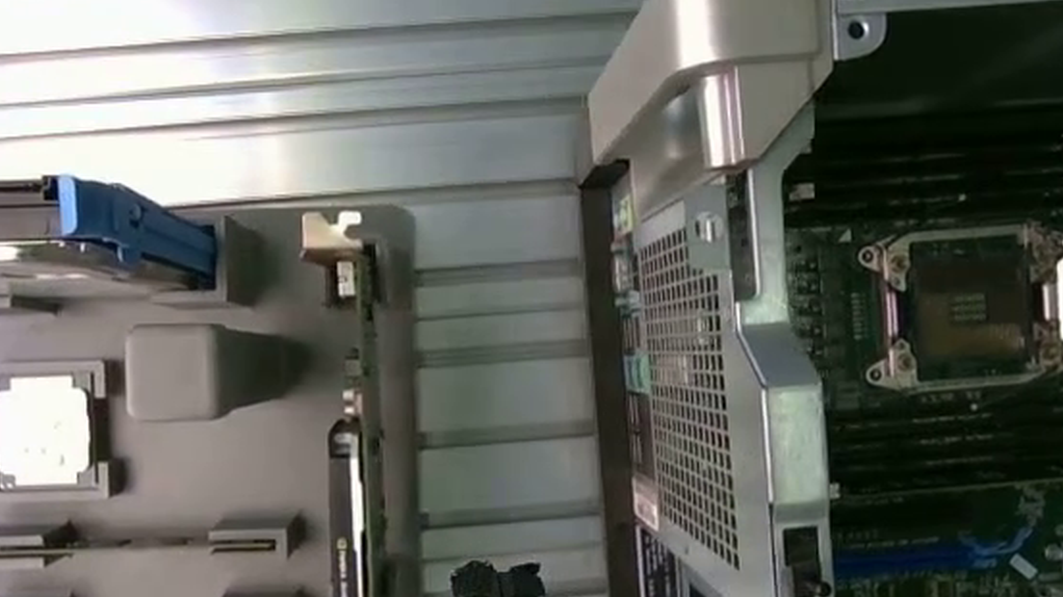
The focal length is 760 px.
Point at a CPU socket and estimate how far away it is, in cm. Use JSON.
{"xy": [967, 295], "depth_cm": 35.5}
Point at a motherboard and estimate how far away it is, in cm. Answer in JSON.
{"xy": [929, 228], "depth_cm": 35.5}
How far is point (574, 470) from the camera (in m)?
0.375
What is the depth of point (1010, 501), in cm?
35.9
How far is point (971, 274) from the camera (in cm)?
35.5
